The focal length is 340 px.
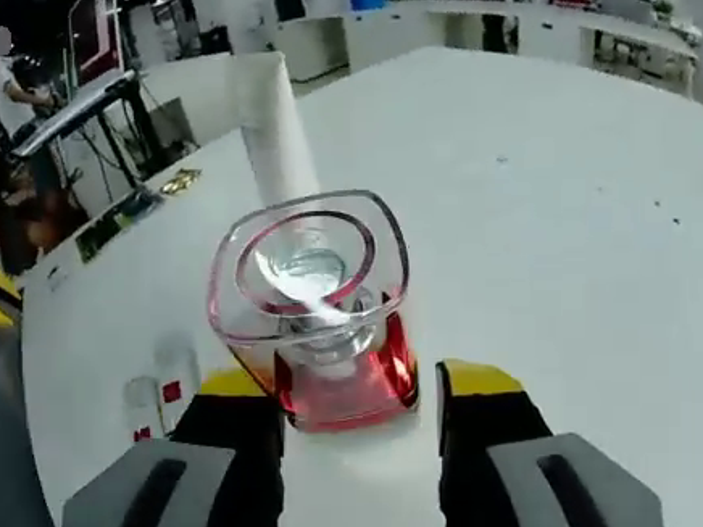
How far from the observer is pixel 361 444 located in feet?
0.606

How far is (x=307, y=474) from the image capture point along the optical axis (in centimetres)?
17.5

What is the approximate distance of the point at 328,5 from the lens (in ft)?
8.351

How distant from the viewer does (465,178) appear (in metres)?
0.352

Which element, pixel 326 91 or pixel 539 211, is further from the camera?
pixel 326 91

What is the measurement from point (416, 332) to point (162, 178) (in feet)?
1.618

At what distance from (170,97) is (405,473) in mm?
2069

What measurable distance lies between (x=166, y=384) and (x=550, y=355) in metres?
0.256

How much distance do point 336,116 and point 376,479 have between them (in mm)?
530

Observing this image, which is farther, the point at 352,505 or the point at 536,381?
the point at 536,381

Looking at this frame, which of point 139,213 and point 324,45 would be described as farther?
point 324,45

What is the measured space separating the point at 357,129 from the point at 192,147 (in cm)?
180.2

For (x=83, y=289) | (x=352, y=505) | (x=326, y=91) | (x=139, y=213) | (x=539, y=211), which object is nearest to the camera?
(x=352, y=505)

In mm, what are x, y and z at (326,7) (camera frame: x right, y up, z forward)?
(-256, 2406, 2565)

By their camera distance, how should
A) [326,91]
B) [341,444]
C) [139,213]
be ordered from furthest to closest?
[326,91]
[139,213]
[341,444]

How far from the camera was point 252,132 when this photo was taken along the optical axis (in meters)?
0.177

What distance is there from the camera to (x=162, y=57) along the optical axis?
12.132 ft

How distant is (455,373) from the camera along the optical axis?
95mm

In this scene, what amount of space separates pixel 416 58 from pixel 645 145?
0.641m

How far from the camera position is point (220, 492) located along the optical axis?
5.0cm

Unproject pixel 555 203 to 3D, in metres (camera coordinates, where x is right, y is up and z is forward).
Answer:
(0.204, 0.054, 0.295)

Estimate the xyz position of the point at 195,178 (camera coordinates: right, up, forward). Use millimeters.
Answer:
(-239, 124, 473)

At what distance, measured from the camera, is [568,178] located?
0.320 m
